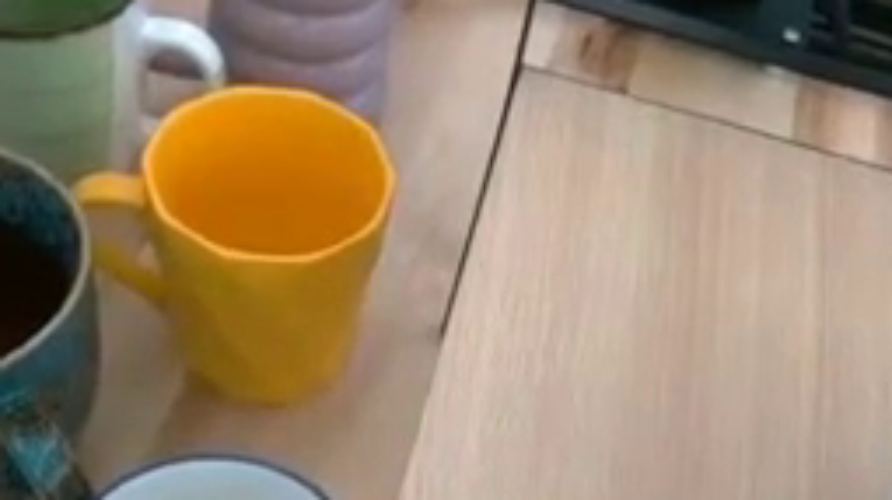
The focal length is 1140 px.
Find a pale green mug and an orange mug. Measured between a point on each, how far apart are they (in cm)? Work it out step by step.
Pale green mug: pixel (40, 75), depth ≈ 42.5 cm
Orange mug: pixel (257, 190), depth ≈ 44.0 cm
Difference across the image ≈ 8.9 cm
Depth difference = 44.0 - 42.5 = 1.5 cm
Total distance = √(difference across the image² + depth difference²) = √(8.9² + 1.5²) = 9.0 cm
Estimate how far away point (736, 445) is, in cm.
30.3
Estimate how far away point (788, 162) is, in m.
0.37
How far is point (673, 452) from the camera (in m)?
0.30
